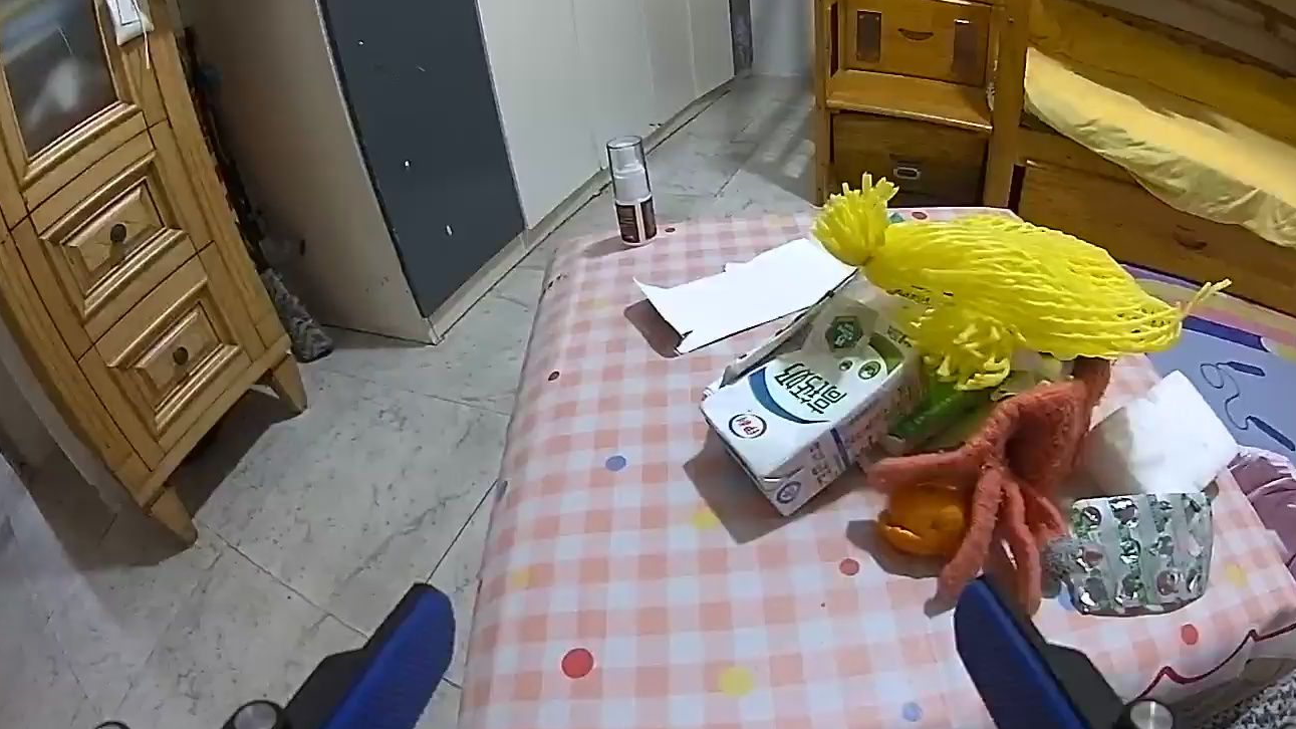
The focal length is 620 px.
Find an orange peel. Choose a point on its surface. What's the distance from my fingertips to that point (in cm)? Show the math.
Where the fingertips would meet: pixel (701, 582), depth ≈ 13.1 cm
Orange peel: pixel (922, 521), depth ≈ 26.9 cm
Ahead = object depth - fingertip depth = 26.9 - 13.1 = 13.8 cm
Right of the fingertips ≈ 10.1 cm
Down from the fingertips ≈ 1.1 cm
Straight-line distance = √(ahead² + right² + down²) = √(13.8² + 10.1² + 1.1²) = 17.1 cm
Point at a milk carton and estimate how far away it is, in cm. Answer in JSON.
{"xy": [811, 416], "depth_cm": 29.4}
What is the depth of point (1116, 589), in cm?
24.4
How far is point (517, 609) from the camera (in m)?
0.287
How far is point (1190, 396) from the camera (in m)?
0.290
